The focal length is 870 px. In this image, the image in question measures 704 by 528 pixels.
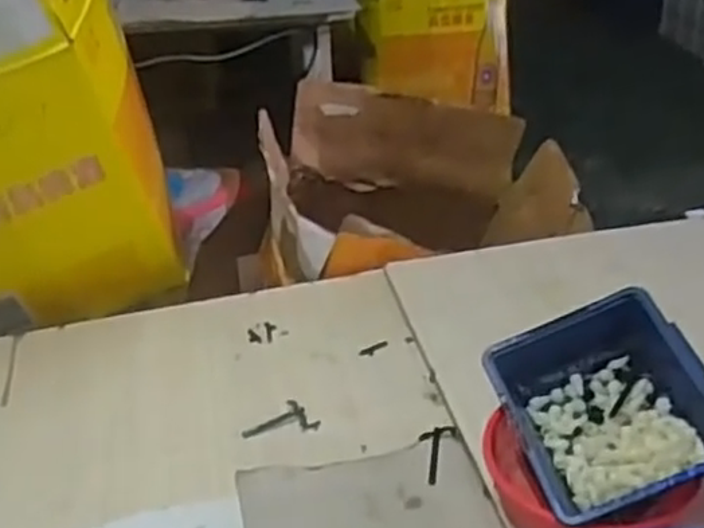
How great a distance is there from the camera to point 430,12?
5.594 ft

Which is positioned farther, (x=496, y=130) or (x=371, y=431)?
(x=496, y=130)

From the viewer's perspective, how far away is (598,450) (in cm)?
56.2

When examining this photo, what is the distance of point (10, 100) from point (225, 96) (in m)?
1.59

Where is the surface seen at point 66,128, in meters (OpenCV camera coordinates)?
(-0.239, -0.114, 0.733)

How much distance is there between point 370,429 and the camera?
67.0 centimetres

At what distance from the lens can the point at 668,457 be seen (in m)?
0.54

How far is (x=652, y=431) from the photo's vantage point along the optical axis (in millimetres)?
557

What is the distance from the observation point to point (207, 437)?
2.191ft

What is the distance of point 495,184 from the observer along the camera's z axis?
1.09 m

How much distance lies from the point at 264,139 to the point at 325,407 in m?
0.35

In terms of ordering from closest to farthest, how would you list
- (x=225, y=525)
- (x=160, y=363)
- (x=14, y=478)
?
(x=225, y=525), (x=14, y=478), (x=160, y=363)

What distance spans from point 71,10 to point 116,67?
8.0cm

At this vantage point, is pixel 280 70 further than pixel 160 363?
Yes

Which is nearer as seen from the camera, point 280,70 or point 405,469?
point 405,469

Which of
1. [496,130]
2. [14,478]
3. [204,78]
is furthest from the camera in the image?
[204,78]

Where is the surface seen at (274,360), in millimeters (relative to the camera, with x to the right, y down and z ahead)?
(-65, 82, 739)

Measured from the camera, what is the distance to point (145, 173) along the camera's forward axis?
81.2 centimetres

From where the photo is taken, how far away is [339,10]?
1637 mm

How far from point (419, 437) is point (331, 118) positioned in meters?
0.47

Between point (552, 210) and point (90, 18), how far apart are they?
545mm

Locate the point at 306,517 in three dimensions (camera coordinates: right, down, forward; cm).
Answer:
(-3.0, 17.1, 58.6)

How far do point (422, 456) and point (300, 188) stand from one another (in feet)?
1.57
